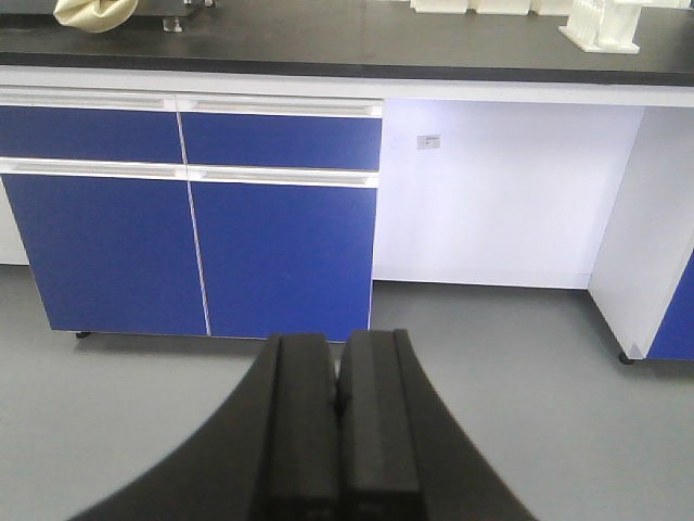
> Depth comparison between the spot at x=451, y=289 and the spot at x=132, y=472: which is farther?
The spot at x=451, y=289.
> Depth comparison between the spot at x=288, y=169 and the spot at x=531, y=402: which is farther?
The spot at x=531, y=402.
> Say the depth of the spot at x=139, y=233. (in cm)
About 116.6 cm.
> Quick one: depth of the spot at x=354, y=205? (in cm)
About 110.4 cm.
> Report the depth value at the spot at x=22, y=439. (in cm)
About 112.9 cm.
